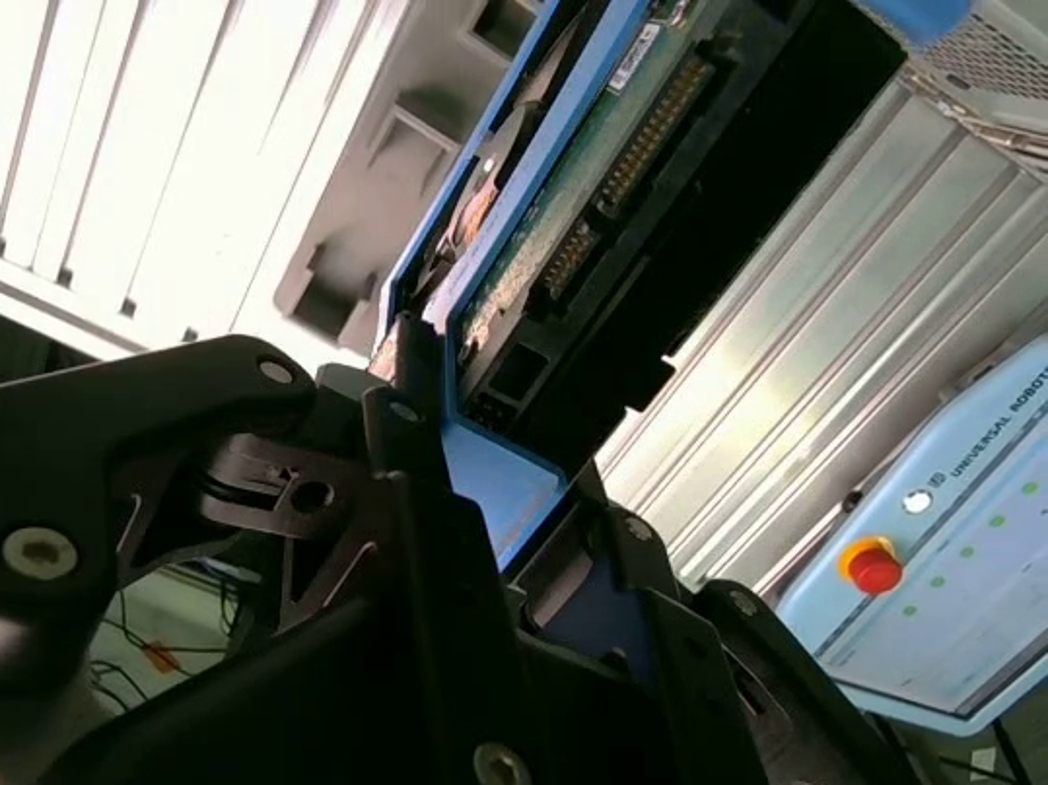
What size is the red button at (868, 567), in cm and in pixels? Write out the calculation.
Real size ≈ 3.7 cm
Endpoints: (855, 585), (890, 541)
Apparent size = √((890 − 855)² + (585 − 541)²) = 56 px
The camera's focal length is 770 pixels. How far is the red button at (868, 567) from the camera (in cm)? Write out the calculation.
Depth = focal length × real size ÷ apparent size = 770 × 3.7 ÷ 56 = 50.9 cm
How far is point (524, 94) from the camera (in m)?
0.195
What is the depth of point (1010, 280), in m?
0.437
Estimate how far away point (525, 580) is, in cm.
13.7
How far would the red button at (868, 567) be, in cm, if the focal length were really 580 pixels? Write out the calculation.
Depth = focal length × real size ÷ apparent size = 580 × 3.7 ÷ 56 = 38.3 cm
